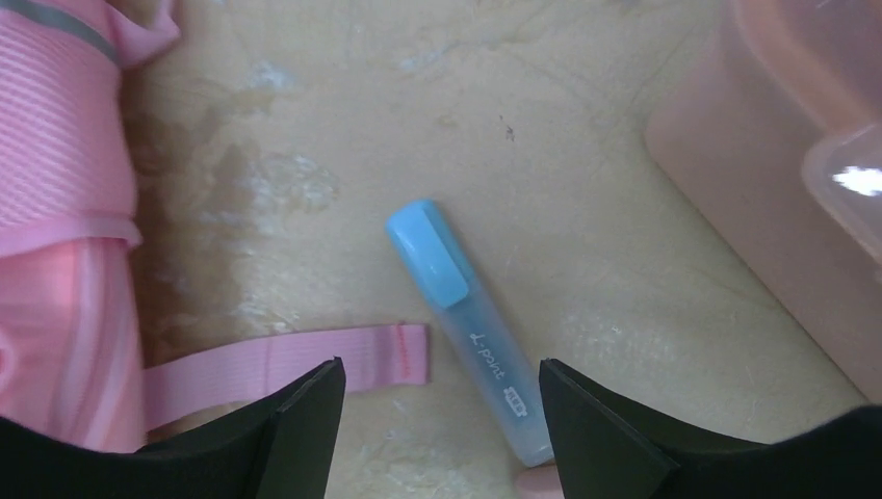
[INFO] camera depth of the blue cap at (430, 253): 182 mm
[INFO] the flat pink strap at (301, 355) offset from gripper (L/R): left: 60 mm
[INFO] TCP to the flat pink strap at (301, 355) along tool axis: 29 mm
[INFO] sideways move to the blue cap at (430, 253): left: 5 mm
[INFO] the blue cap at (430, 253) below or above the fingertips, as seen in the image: above
